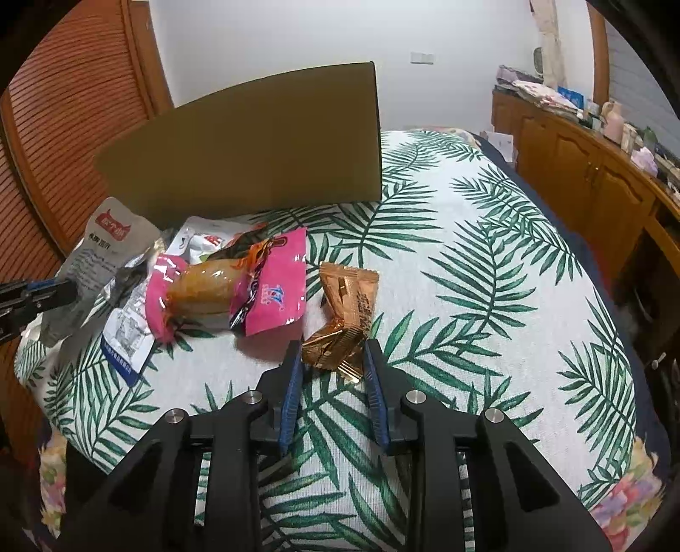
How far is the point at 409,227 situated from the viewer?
0.20 metres

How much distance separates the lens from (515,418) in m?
0.09

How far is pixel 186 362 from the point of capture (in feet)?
0.45

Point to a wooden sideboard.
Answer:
(595,170)

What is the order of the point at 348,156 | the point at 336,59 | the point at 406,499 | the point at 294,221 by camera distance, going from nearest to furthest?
the point at 406,499
the point at 348,156
the point at 294,221
the point at 336,59

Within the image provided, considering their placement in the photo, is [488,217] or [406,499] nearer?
[406,499]

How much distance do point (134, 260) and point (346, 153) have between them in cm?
20.9

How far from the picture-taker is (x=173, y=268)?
0.15 m

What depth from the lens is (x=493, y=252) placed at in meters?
0.17

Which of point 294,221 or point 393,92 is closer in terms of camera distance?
point 294,221

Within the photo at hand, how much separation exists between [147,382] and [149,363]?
15mm

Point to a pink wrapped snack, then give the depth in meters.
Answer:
(238, 289), 0.139 meters

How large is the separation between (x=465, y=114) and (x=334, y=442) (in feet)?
7.52

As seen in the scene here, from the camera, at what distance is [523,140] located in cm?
118.7

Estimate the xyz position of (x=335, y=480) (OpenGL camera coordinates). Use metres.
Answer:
(0.001, -0.084, -0.087)

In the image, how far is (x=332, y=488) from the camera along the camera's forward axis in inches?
3.34

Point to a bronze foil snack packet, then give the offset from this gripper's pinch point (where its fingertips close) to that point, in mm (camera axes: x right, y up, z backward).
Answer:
(347, 314), offset (6, 21, 7)

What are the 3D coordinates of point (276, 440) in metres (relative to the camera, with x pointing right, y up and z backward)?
(-0.016, -0.045, -0.064)

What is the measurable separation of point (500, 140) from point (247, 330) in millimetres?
2062

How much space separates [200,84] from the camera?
56.16 inches
